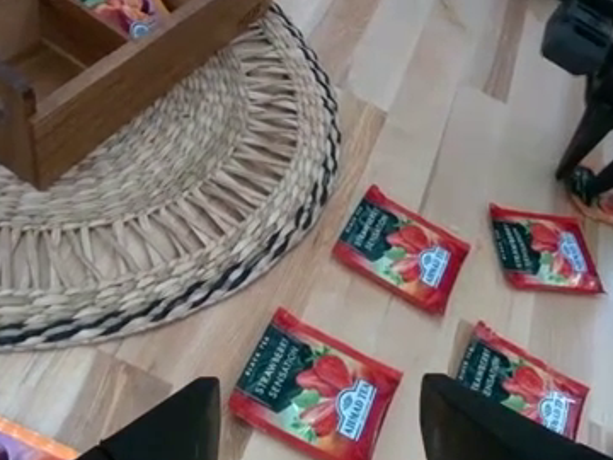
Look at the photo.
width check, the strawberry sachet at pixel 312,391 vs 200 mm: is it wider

no

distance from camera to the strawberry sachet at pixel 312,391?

11.0 in

